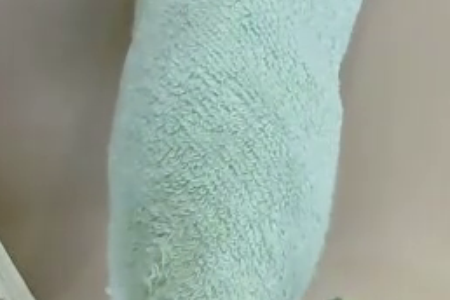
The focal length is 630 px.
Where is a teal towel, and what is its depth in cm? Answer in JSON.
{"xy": [245, 145], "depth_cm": 14.5}
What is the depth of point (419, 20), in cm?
27.6
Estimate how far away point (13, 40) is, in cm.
27.6
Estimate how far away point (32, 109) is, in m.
0.290
